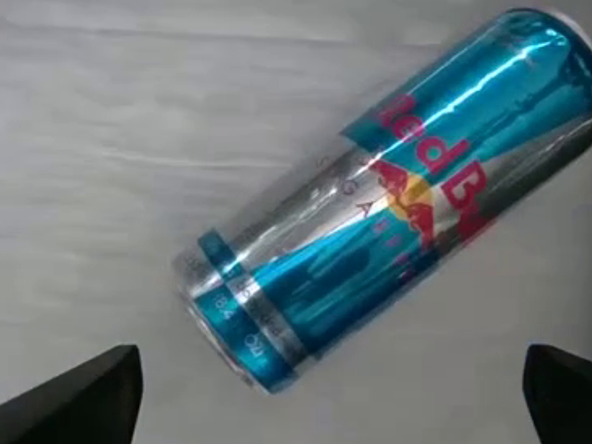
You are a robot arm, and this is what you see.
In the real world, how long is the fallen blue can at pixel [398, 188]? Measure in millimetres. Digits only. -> 135
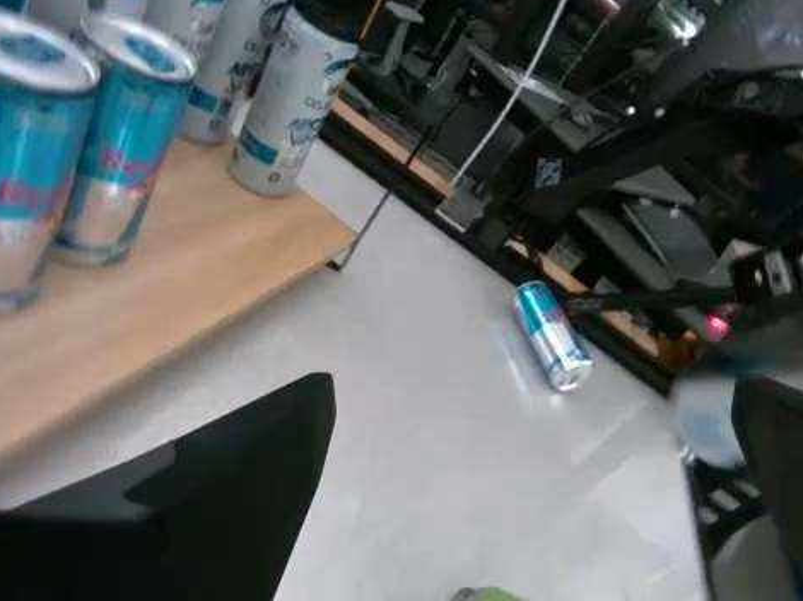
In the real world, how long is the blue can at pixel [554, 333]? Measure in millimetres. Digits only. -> 143
